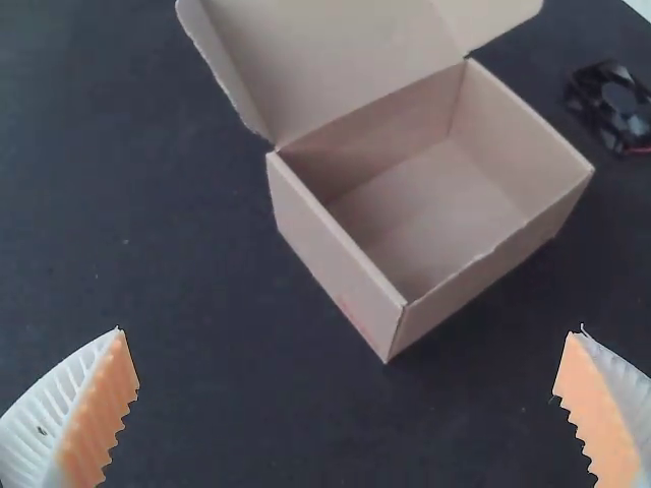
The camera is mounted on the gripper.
Between the box @ [326, 253] and pixel [620, 78], which is nearer the lens? Answer: box @ [326, 253]
I'd like the distance from the camera to the lid @ [336, 61]. Report lengths in centimetres. Digits only. Answer: 34.2
Estimate depth: pixel [510, 329]. Report lengths in centimetres. Digits only. Answer: 37.8
How far is pixel [255, 325] from where the picture was taken (centimetres)? Digits only. Answer: 37.0
Work out how far pixel [599, 310] is from the camera's viewpoint. Report lengths in centimetres. Digits only. Answer: 38.9
How far from the camera would you say pixel [482, 324] is (centimetres)? Digits only. Answer: 37.9
Camera-to-pixel [392, 238] range (centimetres)? Digits only. Answer: 40.8
